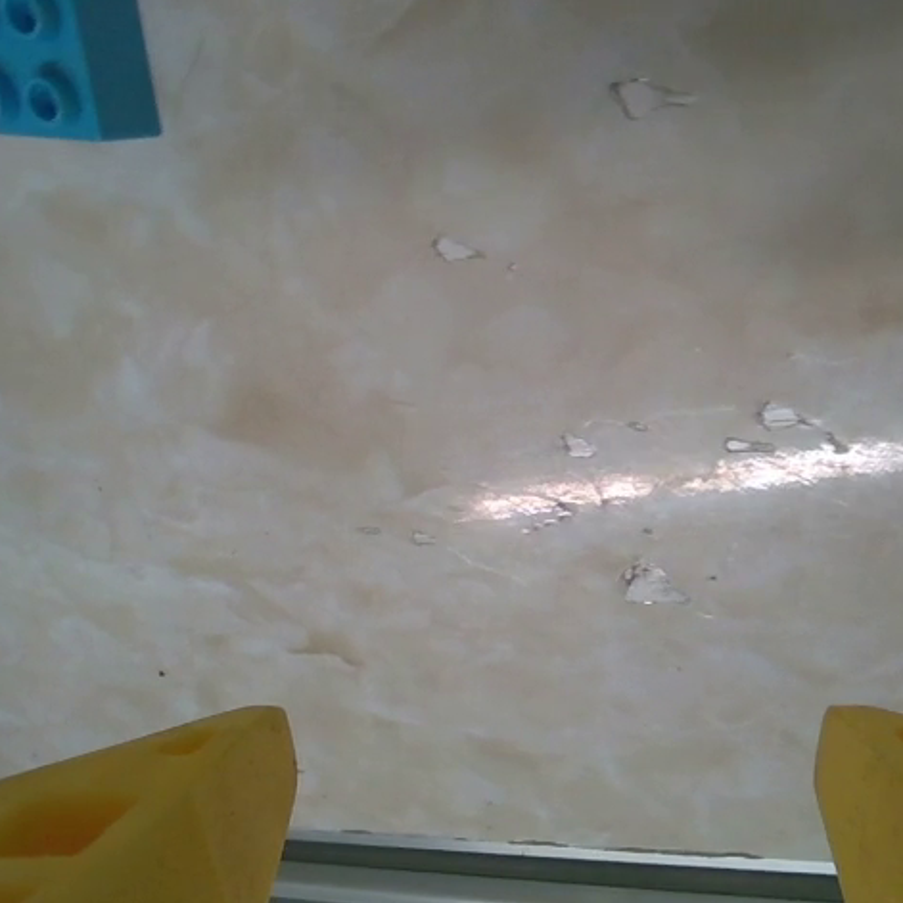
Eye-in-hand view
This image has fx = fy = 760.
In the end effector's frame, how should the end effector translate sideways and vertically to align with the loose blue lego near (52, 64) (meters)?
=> left: 0.105 m and up: 0.079 m
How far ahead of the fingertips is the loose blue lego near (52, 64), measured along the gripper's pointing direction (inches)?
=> 4.3 in
